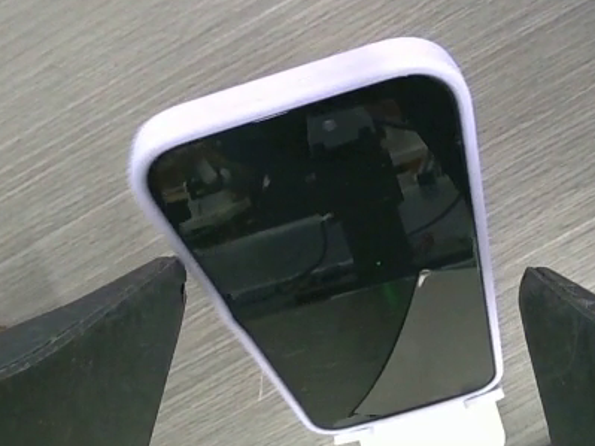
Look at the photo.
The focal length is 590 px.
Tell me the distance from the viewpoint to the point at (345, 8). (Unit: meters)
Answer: 0.302 m
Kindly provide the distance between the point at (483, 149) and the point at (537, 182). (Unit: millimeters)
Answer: 31 mm
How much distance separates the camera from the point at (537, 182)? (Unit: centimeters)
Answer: 27.3 cm
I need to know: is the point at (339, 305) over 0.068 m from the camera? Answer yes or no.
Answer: yes
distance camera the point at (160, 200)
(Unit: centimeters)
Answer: 13.0 cm
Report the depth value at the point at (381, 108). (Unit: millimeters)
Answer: 117 mm
